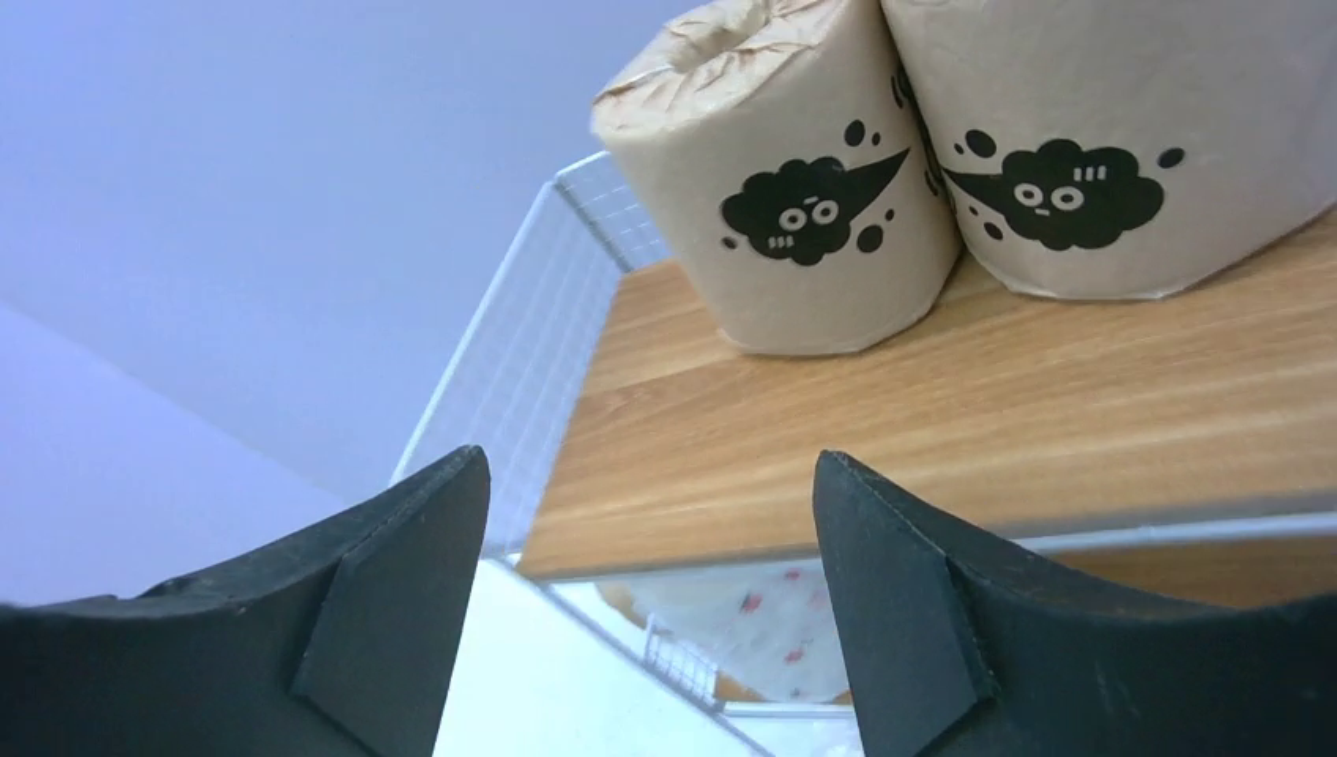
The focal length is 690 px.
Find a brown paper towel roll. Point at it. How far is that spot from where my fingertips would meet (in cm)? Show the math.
Where the fingertips would meet: at (649, 461), depth ≈ 14.9 cm
Brown paper towel roll: at (754, 125), depth ≈ 19.6 cm
Ahead = object depth - fingertip depth = 19.6 - 14.9 = 4.7 cm
Right of the fingertips ≈ 2.9 cm
Down from the fingertips ≈ -9.1 cm
Straight-line distance = sqrt(ahead^2 + right^2 + down^2) = sqrt(4.7^2 + 2.9^2 + (-9.1)^2) = 10.6 cm
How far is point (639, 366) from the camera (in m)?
0.33
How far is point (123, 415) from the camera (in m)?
0.72
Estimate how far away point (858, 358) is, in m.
0.26
